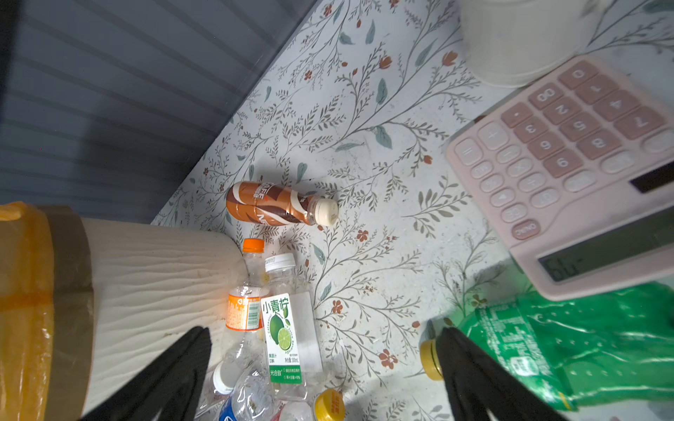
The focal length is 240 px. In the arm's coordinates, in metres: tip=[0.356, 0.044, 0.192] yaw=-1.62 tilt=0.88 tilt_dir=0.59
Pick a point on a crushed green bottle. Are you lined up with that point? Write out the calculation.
Crushed green bottle: pixel (588, 349)
Where the gripper would land if it went straight down: (426, 289)
Offset right in the picture ~ 0.101 m
Offset up in the picture ~ -0.023 m
Picture right, in the arm's axes = (cos(yaw), sin(yaw)) = (cos(-1.62), sin(-1.62)) = (-0.049, -0.999)
Picture up, in the arm's axes = (-sin(yaw), cos(yaw)) = (0.999, -0.049)
Move = offset right * picture right + offset up * picture up = 0.101 * (-0.049, -0.999) + (-0.023) * (0.999, -0.049) = (-0.028, -0.100) m
New position = tip + move = (0.356, 0.044) + (-0.028, -0.100) = (0.328, -0.056) m
Distance to move = sqrt((-0.028)**2 + (-0.100)**2) = 0.104 m
Lined up (within 0.02 m)? 0.104 >= 0.02, so no
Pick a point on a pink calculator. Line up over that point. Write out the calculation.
Pink calculator: pixel (562, 165)
Where the gripper would land if it went straight down: (426, 289)
Offset right in the picture ~ 0.108 m
Offset up in the picture ~ 0.091 m
Picture right, in the arm's axes = (cos(yaw), sin(yaw)) = (cos(-1.62), sin(-1.62)) = (-0.049, -0.999)
Picture up, in the arm's axes = (-sin(yaw), cos(yaw)) = (0.999, -0.049)
Move = offset right * picture right + offset up * picture up = 0.108 * (-0.049, -0.999) + 0.091 * (0.999, -0.049) = (0.086, -0.112) m
New position = tip + move = (0.356, 0.044) + (0.086, -0.112) = (0.442, -0.068) m
Distance to move = sqrt(0.086**2 + (-0.112)**2) = 0.141 m
Already lined up (within 0.02 m)? 0.141 >= 0.02, so no
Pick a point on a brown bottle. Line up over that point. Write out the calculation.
Brown bottle: pixel (268, 204)
Where the gripper would land if it went straight down: (426, 289)
Offset right in the picture ~ -0.177 m
Offset up in the picture ~ 0.095 m
Picture right, in the arm's axes = (cos(yaw), sin(yaw)) = (cos(-1.62), sin(-1.62)) = (-0.049, -0.999)
Picture up, in the arm's axes = (-sin(yaw), cos(yaw)) = (0.999, -0.049)
Move = offset right * picture right + offset up * picture up = -0.177 * (-0.049, -0.999) + 0.095 * (0.999, -0.049) = (0.104, 0.172) m
New position = tip + move = (0.356, 0.044) + (0.104, 0.172) = (0.460, 0.216) m
Distance to move = sqrt(0.104**2 + 0.172**2) = 0.201 m
Already lined up (within 0.02 m)? 0.201 >= 0.02, so no
